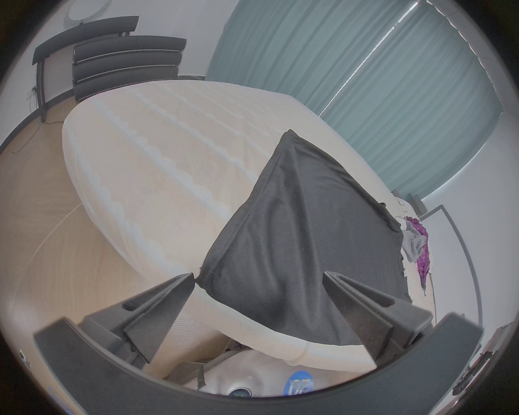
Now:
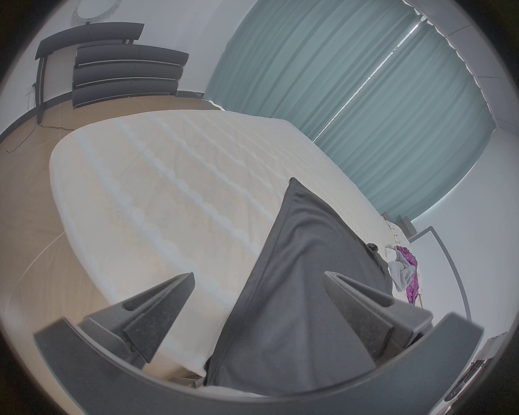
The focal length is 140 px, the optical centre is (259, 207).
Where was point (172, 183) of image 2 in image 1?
[174, 123]
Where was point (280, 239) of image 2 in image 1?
[276, 171]
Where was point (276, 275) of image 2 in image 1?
[272, 196]
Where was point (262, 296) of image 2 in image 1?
[255, 211]
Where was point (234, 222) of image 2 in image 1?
[230, 152]
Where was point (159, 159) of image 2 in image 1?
[163, 108]
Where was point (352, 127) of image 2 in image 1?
[357, 100]
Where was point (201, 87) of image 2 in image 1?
[202, 71]
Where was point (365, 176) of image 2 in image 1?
[373, 150]
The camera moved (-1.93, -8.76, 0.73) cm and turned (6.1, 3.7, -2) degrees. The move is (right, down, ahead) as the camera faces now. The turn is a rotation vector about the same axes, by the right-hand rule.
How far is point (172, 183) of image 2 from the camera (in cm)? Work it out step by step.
Match in image 1: (174, 123)
Lens distortion: too large to triangulate
Depth by eye ~ 18.3 cm
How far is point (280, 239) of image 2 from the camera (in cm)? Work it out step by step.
Match in image 1: (276, 171)
Lens distortion: small
Corrected for the turn = (276, 171) rotated by (-6.1, -3.7, 2) degrees = (268, 187)
Shift in y = 187 - 239 = -52 px
Pixels from centre = 187 - 207 = -20 px
Depth = (focal length * move down - pixels from centre * move ahead) / shift = (140 * (-8.76) - (-20) * 0.73) / (-52) = (-1226.4 - (-14.6)) / (-52) = -1211.8 / (-52) = 23.3 cm
